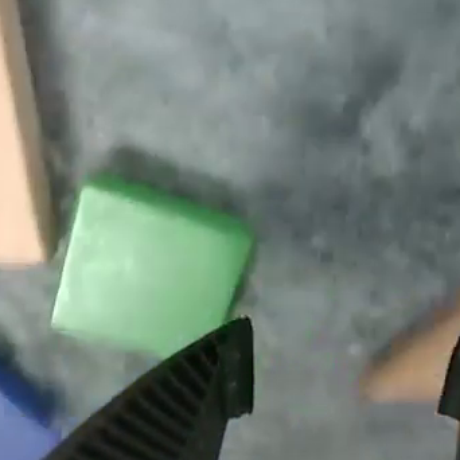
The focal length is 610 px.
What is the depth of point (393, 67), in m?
0.115
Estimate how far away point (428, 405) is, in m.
0.148
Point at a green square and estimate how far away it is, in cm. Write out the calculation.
Position in the image: (156, 261)
Opposite edges: (69, 248), (233, 295)
Size in the image = √((233 − 69)² + (295 − 248)²) = 171 px
Real size ≈ 3.5 cm
Distance from the camera = focal length × real size ÷ size in the image = 610 × 3.5 ÷ 171 = 12.5 cm
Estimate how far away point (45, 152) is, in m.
0.125
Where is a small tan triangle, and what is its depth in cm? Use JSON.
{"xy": [410, 373], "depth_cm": 14.0}
